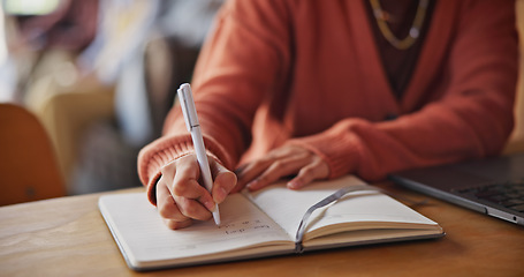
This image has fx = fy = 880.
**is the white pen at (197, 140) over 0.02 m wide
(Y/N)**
N

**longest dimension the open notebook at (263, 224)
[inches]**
11.1 in

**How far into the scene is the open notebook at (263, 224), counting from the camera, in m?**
0.783 m

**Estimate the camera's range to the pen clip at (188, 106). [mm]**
780 mm

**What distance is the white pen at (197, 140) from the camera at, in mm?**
787 mm

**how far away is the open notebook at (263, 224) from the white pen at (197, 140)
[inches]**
3.7 in

